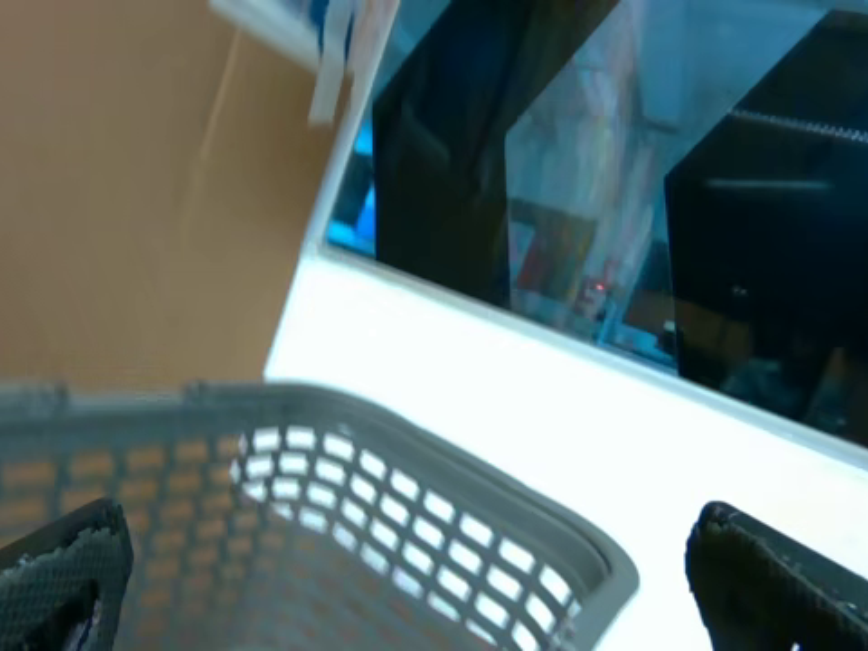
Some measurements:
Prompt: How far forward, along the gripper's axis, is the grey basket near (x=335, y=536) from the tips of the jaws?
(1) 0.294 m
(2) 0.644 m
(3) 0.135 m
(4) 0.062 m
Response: (1)

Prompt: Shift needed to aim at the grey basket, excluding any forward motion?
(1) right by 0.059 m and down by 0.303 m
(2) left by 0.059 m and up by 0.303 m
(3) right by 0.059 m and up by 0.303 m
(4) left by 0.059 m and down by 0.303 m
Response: (4)

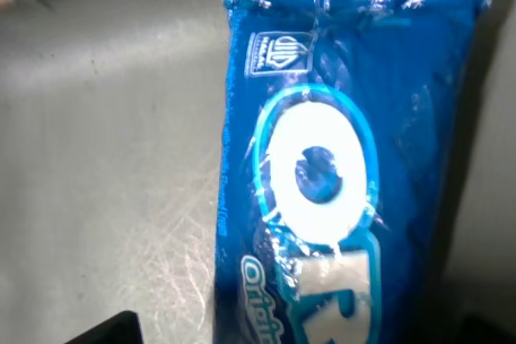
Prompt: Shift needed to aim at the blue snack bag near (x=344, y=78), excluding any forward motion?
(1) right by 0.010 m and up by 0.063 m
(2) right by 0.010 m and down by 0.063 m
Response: (1)

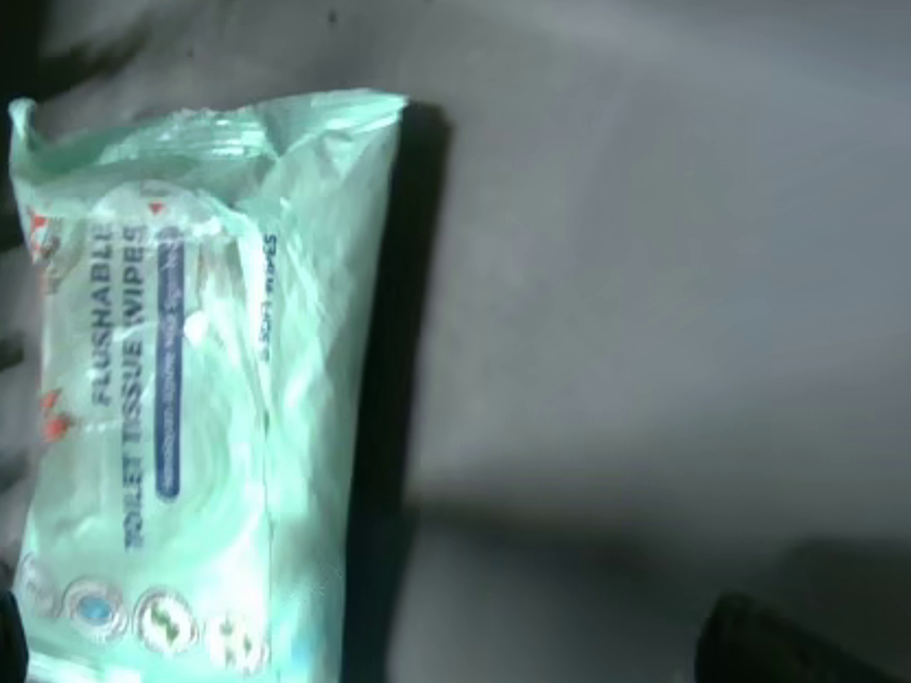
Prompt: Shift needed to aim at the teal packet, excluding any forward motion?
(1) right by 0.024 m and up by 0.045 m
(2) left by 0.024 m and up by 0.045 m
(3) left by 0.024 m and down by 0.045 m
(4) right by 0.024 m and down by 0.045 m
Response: (2)

